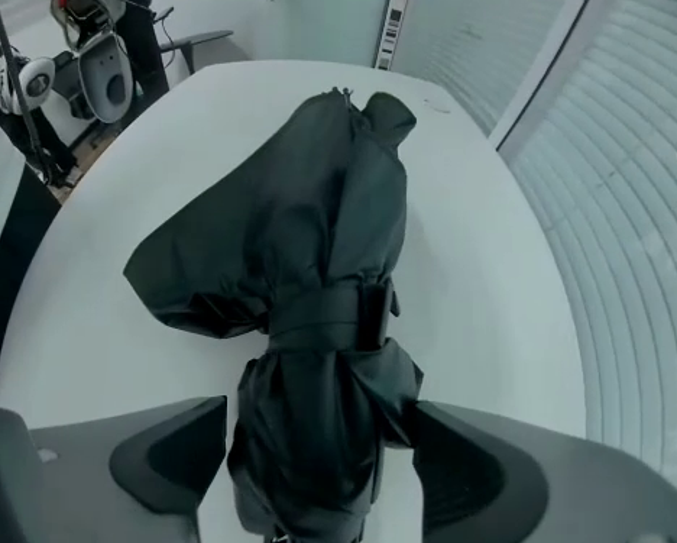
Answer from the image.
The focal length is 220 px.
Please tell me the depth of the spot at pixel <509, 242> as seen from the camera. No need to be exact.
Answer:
22 cm.
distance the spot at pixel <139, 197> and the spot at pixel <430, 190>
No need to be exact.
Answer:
32 cm.
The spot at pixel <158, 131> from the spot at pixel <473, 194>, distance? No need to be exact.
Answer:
43 cm.
